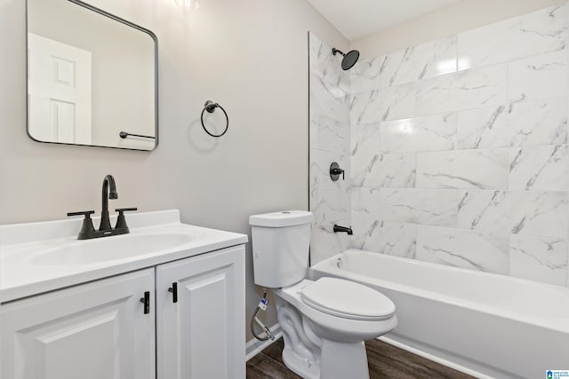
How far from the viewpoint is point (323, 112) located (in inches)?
93.0

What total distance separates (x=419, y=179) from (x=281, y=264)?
5.04ft

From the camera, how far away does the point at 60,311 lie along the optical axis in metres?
0.61

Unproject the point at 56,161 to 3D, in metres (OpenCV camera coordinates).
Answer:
(-0.84, -0.10, 0.98)

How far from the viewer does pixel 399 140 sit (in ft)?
8.08

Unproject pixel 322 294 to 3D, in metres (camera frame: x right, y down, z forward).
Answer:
(0.21, 0.58, 1.48)

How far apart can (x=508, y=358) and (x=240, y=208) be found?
171cm

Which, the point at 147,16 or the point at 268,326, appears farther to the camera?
the point at 268,326

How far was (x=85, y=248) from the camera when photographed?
932mm

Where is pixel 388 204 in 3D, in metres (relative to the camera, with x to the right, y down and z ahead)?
(0.99, 0.14, 2.54)

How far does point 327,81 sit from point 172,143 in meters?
1.65

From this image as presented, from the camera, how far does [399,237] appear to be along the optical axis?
246 cm

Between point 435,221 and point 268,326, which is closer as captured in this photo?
point 268,326

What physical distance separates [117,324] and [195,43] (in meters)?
1.31

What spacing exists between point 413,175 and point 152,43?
2190 mm

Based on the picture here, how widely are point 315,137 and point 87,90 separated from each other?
160 cm

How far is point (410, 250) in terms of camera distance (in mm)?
2404

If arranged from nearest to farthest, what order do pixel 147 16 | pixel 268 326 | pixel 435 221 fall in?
pixel 147 16 < pixel 268 326 < pixel 435 221

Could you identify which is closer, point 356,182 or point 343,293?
point 343,293

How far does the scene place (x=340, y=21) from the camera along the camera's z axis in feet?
7.98

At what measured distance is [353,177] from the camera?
2.76m

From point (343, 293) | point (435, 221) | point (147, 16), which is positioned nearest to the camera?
point (147, 16)

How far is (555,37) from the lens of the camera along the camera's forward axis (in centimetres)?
183
